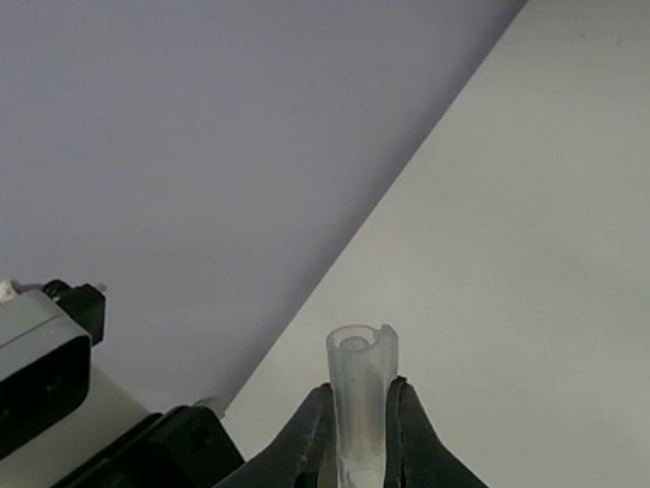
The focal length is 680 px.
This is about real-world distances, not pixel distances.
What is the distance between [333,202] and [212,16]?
21.8 centimetres

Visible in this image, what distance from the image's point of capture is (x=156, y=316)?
0.725 meters

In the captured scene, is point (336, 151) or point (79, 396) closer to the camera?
point (79, 396)

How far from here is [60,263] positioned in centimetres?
68.1

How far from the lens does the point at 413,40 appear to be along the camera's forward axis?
28.30 inches

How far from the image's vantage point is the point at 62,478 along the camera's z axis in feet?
0.712

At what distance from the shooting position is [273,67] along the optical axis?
685mm

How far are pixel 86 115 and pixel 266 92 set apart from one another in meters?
0.168

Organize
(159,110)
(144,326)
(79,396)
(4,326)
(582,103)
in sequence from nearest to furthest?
(4,326), (79,396), (582,103), (159,110), (144,326)

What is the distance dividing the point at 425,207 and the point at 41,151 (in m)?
0.356

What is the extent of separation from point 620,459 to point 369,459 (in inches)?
10.65

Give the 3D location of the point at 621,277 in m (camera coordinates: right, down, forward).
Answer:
(0.193, 0.021, 0.422)

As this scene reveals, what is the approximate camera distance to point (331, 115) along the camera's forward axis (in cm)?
71.7

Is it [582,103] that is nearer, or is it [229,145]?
[582,103]

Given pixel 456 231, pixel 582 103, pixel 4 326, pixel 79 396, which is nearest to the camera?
pixel 4 326

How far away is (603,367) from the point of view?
0.393 metres

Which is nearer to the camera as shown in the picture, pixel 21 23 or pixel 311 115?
pixel 21 23

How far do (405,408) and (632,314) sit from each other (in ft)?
1.072

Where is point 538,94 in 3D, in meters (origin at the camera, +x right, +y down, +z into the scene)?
(0.194, -0.135, 0.612)

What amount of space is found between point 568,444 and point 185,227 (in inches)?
17.82

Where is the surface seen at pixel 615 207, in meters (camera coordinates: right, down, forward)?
(0.203, -0.026, 0.460)

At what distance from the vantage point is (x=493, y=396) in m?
0.451

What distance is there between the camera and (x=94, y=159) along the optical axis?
66.0 cm
